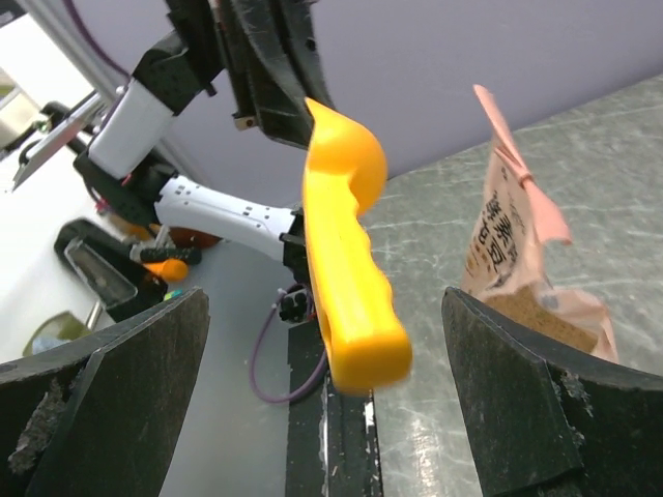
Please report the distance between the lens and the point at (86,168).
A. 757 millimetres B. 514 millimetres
B
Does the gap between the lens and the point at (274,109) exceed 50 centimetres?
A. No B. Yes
A
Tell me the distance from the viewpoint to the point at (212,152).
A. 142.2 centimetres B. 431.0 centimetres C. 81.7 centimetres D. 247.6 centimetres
C
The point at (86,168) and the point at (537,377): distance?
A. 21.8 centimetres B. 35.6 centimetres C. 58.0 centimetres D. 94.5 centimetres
C
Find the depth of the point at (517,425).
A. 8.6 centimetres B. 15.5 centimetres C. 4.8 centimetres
A
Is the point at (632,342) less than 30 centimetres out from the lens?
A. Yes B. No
B
